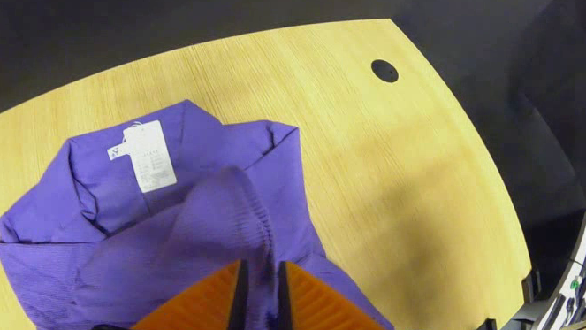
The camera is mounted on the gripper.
1. What's the z-distance of the purple garment at (113, 248) from the camera in cm? Answer in JSON.
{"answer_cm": 26.1}
2. Farther one, the spot at (39, 188) or the yellow wooden table at (396, 177)? Answer in JSON.
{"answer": "yellow wooden table at (396, 177)"}
3. Which would the camera see as farther away: the spot at (408, 110) or the spot at (95, 208)? Answer in JSON.
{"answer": "spot at (408, 110)"}
4. The spot at (389, 237) closer than 70 cm to the lens? Answer in JSON.
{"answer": true}
5. The spot at (301, 231): less than 51 cm from camera? Answer in JSON.
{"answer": true}
6. Tell which is farther away: the spot at (64, 252) or the spot at (144, 27). Answer in JSON.
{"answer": "spot at (144, 27)"}
7. What's the straight distance from the purple garment at (113, 248) over to the spot at (95, 208) in cm? Answer in JSON.
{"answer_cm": 7.6}
